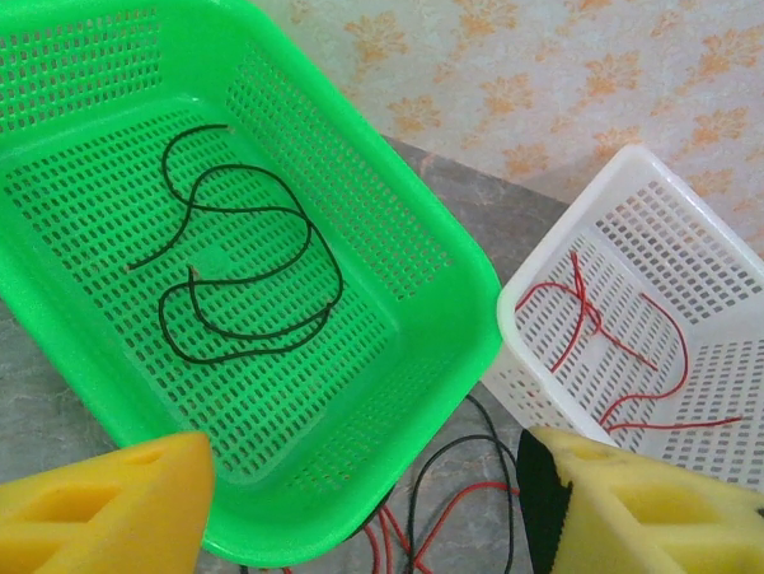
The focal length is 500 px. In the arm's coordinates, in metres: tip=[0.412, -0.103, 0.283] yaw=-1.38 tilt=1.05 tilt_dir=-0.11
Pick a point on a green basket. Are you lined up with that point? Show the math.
Green basket: pixel (80, 78)
Spot straight below the gripper: (173, 527)
Gap right in the image ≈ -0.123 m
Gap up in the image ≈ 0.293 m
Image right, in the arm's axes = (cos(yaw), sin(yaw)) = (cos(-1.38), sin(-1.38)) = (0.190, -0.982)
Image up, in the arm's axes = (-sin(yaw), cos(yaw)) = (0.982, 0.190)
Move = gap right * image right + gap up * image up = -0.123 * (0.190, -0.982) + 0.293 * (0.982, 0.190) = (0.264, 0.176) m
Target = tip + move = (0.412, -0.103) + (0.264, 0.176) = (0.676, 0.073) m
Distance to move = sqrt(0.264^2 + 0.176^2) = 0.317 m
Lined up (within 0.02 m)? 0.317 >= 0.02, so no
